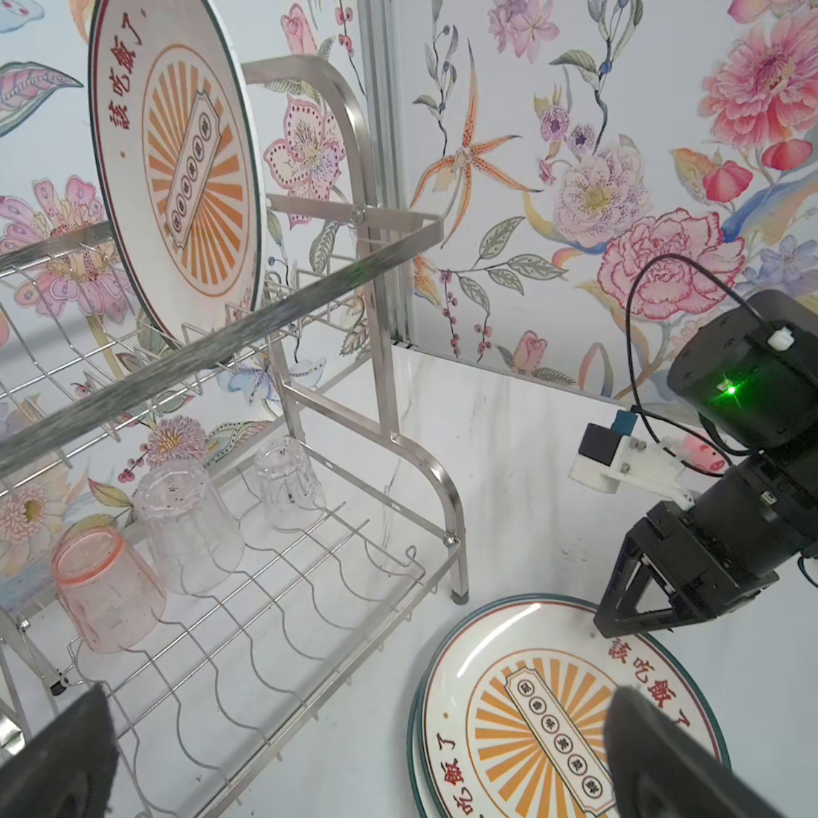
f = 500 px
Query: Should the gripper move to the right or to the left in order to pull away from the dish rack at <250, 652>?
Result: right
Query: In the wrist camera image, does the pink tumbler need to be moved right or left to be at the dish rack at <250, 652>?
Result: right
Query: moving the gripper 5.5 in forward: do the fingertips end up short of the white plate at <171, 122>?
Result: yes
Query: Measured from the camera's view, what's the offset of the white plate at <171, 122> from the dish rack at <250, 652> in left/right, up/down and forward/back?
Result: 0.4 in to the left, 14.2 in up and 6.6 in back
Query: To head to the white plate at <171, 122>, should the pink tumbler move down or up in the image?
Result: up
